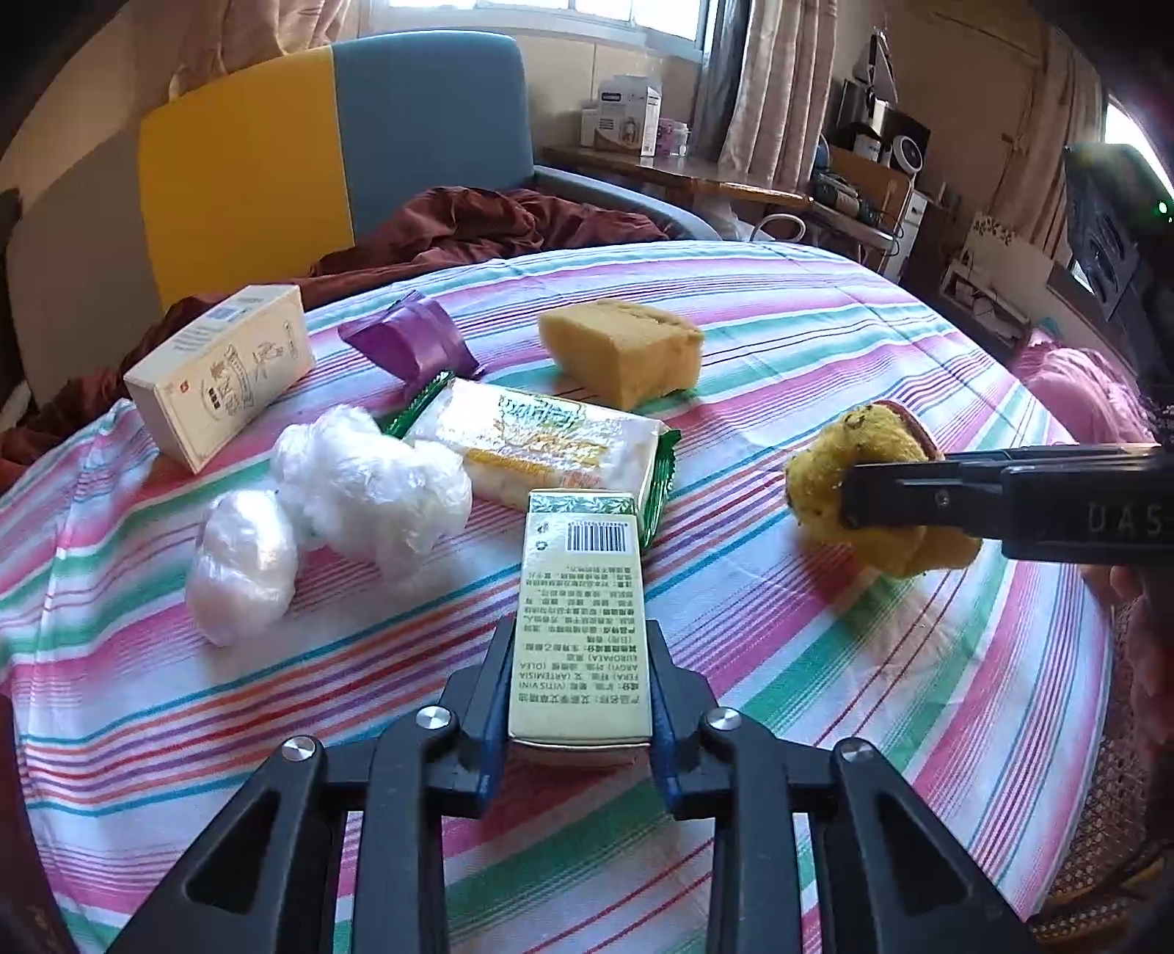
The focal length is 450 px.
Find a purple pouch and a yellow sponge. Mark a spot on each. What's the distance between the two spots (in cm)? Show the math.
Purple pouch: at (412, 338), depth: about 18.0 cm
Yellow sponge: at (624, 353), depth: about 18.0 cm
Difference in the image plane: about 9.4 cm
Depth difference = 18.0 - 18.0 = 0.0 cm
Distance = sqrt(difference in the image plane^2 + depth difference^2) = sqrt(9.4^2 + 0.0^2) = 9.4 cm
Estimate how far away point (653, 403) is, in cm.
21.3
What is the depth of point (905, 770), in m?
0.099
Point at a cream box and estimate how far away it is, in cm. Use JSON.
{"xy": [221, 375], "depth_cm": 15.5}
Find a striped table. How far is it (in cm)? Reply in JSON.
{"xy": [808, 338], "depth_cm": 28.8}
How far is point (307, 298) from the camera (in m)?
0.277
